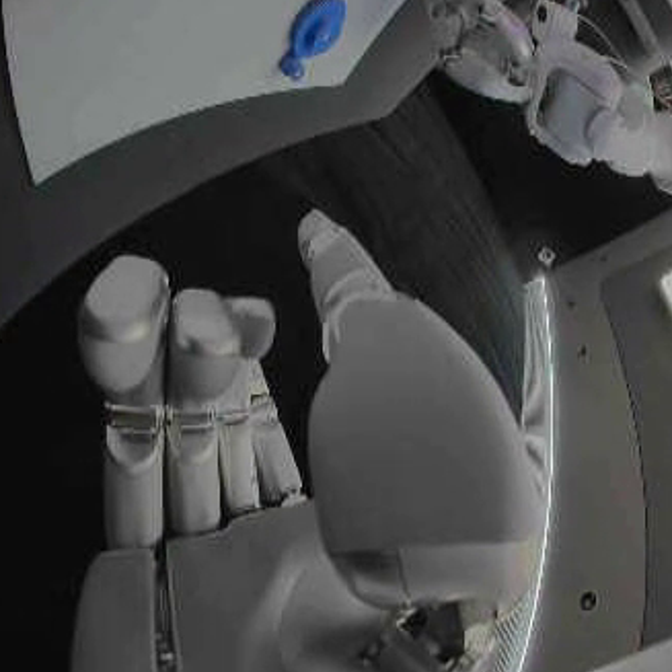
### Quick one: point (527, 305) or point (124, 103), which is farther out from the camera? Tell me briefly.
I think point (527, 305).

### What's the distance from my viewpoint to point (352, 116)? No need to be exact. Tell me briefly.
Its depth is about 51cm.

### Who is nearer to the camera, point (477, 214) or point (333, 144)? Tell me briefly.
Point (333, 144), I think.

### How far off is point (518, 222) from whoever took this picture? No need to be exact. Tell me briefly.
It's 240cm away.

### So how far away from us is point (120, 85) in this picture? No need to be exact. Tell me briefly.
11cm from the camera.

